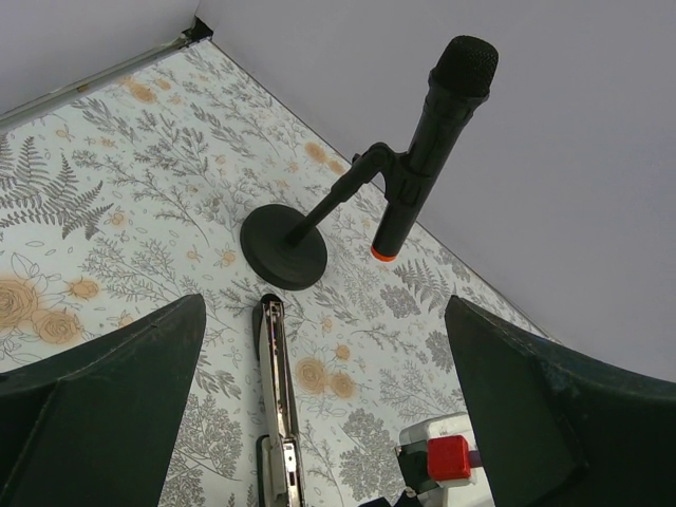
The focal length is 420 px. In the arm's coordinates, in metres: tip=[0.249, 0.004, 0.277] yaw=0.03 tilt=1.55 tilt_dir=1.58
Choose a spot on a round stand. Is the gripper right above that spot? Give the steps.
Round stand: pixel (292, 268)
Spot straight below the gripper: (128, 448)
Gap right in the picture ≈ 0.118 m
Gap up in the picture ≈ 0.210 m
Picture right, in the arm's axes = (cos(yaw), sin(yaw)) = (cos(0.03), sin(0.03)) = (1.000, 0.030)
Picture up, in the arm's axes = (-sin(yaw), cos(yaw)) = (-0.030, 1.000)
Move = gap right × picture right + gap up × picture up = 0.118 × (1.000, 0.030) + 0.210 × (-0.030, 1.000) = (0.112, 0.214) m
Goal = tip + move = (0.249, 0.004) + (0.112, 0.214) = (0.361, 0.218) m
Length of the move = √(0.112² + 0.214²) = 0.242 m
Lined up (within 0.02 m)? 0.242 ≥ 0.02, so no
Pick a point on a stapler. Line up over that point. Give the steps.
Stapler: pixel (278, 449)
Spot straight below the gripper: (128, 448)
Gap right in the picture ≈ 0.115 m
Gap up in the picture ≈ 0.012 m
Picture right, in the arm's axes = (cos(yaw), sin(yaw)) = (cos(0.03), sin(0.03)) = (1.000, 0.030)
Picture up, in the arm's axes = (-sin(yaw), cos(yaw)) = (-0.030, 1.000)
Move = gap right × picture right + gap up × picture up = 0.115 × (1.000, 0.030) + 0.012 × (-0.030, 1.000) = (0.115, 0.015) m
Goal = tip + move = (0.249, 0.004) + (0.115, 0.015) = (0.364, 0.019) m
Length of the move = √(0.115² + 0.015²) = 0.116 m
Lined up already (within 0.02 m)? 0.116 ≥ 0.02, so no
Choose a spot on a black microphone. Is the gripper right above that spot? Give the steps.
Black microphone: pixel (461, 78)
Spot straight below the gripper: (128, 448)
Gap right in the picture ≈ 0.099 m
Gap up in the picture ≈ 0.218 m
Picture right, in the arm's axes = (cos(yaw), sin(yaw)) = (cos(0.03), sin(0.03)) = (1.000, 0.030)
Picture up, in the arm's axes = (-sin(yaw), cos(yaw)) = (-0.030, 1.000)
Move = gap right × picture right + gap up × picture up = 0.099 × (1.000, 0.030) + 0.218 × (-0.030, 1.000) = (0.092, 0.221) m
Goal = tip + move = (0.249, 0.004) + (0.092, 0.221) = (0.341, 0.225) m
Length of the move = √(0.092² + 0.221²) = 0.239 m
Lined up (within 0.02 m)? 0.239 ≥ 0.02, so no
